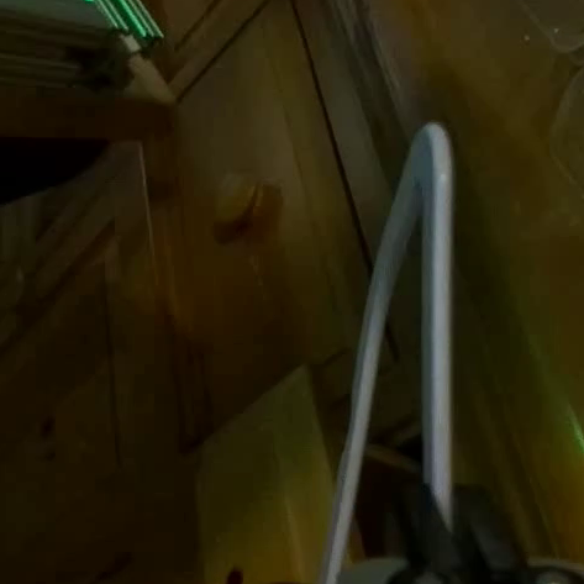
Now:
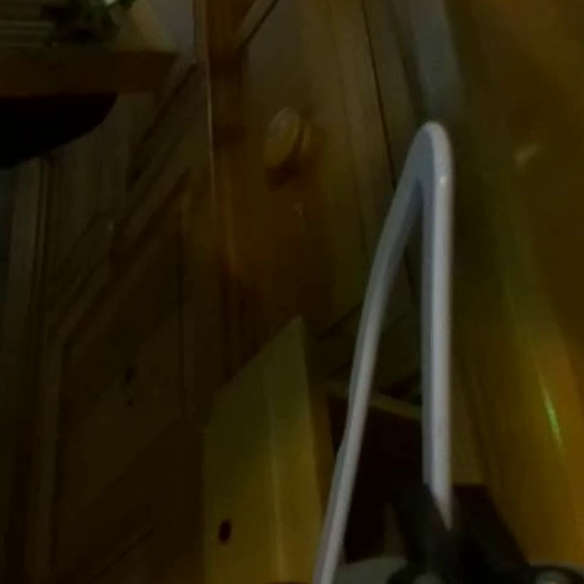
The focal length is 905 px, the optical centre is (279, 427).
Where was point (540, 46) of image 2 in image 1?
[511, 124]
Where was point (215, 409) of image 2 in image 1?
[206, 458]
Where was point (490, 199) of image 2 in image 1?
[502, 259]
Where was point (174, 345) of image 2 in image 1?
[105, 396]
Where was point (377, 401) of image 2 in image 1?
[368, 450]
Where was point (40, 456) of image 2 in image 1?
out of view
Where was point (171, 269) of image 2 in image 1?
[95, 321]
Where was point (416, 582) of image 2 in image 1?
on the gripper
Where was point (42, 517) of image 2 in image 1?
out of view
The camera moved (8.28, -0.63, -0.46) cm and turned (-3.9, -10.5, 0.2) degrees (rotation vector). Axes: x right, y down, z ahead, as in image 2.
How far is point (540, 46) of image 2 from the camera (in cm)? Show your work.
In image 1: (511, 124)
Lens distortion: small
Corrected for the turn = (511, 124) rotated by (3.9, 10.5, -0.2) degrees = (707, 29)
Parallax in x = 707 - 540 = 167 px
Pixels from centre = 707 - 279 = 428 px
Depth = (focal length * move right - pixels from centre * move ahead) / parallax = (905 * 8.28 - 428 * (-0.46)) / 167 = (7493.4 - (-196.88)) / 167 = 7690.28 / 167 = 46.0 cm
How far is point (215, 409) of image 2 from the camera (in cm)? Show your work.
In image 1: (206, 458)
Lens distortion: small
Corrected for the turn = (206, 458) rotated by (3.9, 10.5, -0.2) degrees = (372, 396)
Parallax in x = 372 - 215 = 157 px
Pixels from centre = 372 - 279 = 93 px
Depth = (focal length * move right - pixels from centre * move ahead) / parallax = (905 * 8.28 - 93 * (-0.46)) / 157 = (7493.4 - (-42.78)) / 157 = 7536.18 / 157 = 48.0 cm
